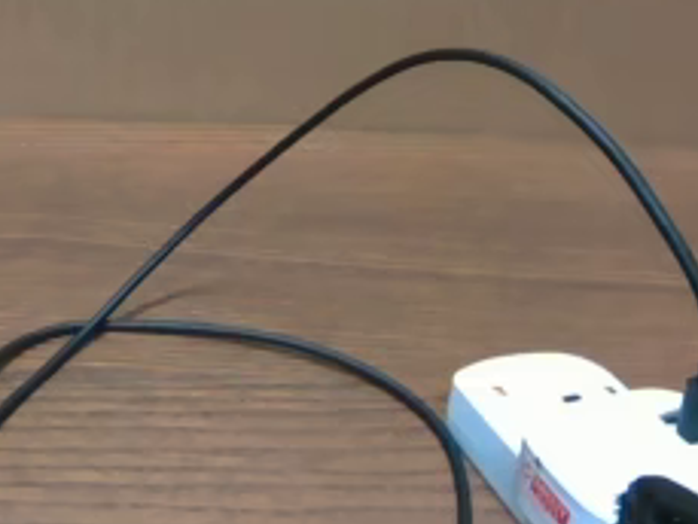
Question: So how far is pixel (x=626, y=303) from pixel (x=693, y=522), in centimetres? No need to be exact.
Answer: about 41 cm

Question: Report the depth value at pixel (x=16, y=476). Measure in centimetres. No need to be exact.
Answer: about 35 cm

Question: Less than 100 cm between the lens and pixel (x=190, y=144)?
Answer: yes

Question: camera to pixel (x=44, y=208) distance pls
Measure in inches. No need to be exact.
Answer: about 20 in

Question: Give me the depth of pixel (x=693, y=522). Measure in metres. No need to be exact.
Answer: about 0.09 m

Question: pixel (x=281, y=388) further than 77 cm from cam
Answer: no

